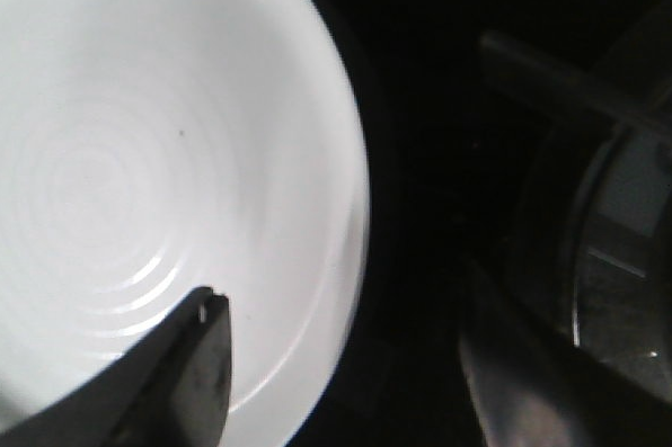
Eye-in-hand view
left/right + up/down from the tool axis to the plate at pixel <169, 139>
Measure in mm. Just the number. Use signs: + is left and up.
(52, 22)
Let me know the depth of the plate at pixel <169, 139>. Measure in mm. Just the number.
164
